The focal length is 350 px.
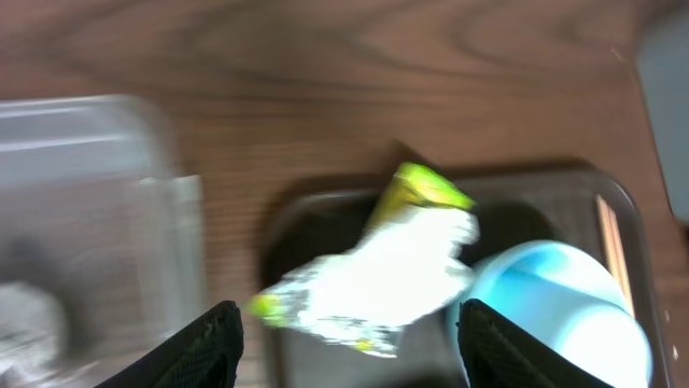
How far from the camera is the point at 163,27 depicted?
234mm

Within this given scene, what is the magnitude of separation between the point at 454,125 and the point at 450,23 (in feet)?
0.276

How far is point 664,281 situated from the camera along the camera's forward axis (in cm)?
29.4

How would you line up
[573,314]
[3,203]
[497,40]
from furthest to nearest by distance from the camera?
[497,40]
[3,203]
[573,314]

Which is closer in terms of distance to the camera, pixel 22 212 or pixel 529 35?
pixel 22 212

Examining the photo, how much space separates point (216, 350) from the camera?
0.079 m

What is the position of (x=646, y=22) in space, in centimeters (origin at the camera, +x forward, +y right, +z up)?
(32.1, 27.7, 16.0)

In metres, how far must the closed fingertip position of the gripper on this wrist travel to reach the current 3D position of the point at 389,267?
0.103

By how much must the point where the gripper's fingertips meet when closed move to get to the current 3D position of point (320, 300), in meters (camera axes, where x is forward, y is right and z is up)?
(0.105, -0.014, -0.026)

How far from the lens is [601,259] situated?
0.276 meters

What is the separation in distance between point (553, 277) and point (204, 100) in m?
0.263

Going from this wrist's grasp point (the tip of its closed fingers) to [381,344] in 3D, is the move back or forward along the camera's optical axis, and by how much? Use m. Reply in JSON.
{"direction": "forward", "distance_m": 0.126}

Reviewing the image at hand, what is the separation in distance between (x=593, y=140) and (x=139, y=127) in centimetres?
35.1

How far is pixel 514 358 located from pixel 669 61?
0.372 metres

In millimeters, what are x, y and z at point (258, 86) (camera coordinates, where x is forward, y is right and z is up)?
(243, -61, 75)

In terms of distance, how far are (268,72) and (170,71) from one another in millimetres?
64

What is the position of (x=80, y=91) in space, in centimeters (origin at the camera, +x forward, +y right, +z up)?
(22.0, -16.9, 6.6)

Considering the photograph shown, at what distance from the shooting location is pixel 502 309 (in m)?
0.214

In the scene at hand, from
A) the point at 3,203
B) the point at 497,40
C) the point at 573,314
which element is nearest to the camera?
the point at 573,314

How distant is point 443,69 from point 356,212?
13.2 cm

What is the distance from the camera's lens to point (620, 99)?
0.305 m

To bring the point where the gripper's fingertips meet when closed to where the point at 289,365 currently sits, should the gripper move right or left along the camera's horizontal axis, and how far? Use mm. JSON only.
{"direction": "left", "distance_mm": 37}

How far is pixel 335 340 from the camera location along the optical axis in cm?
22.5

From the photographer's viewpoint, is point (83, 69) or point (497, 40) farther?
point (497, 40)

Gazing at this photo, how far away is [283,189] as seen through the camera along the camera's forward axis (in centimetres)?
23.9

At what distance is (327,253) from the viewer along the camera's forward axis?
9.43 inches

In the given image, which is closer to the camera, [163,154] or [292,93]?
[163,154]
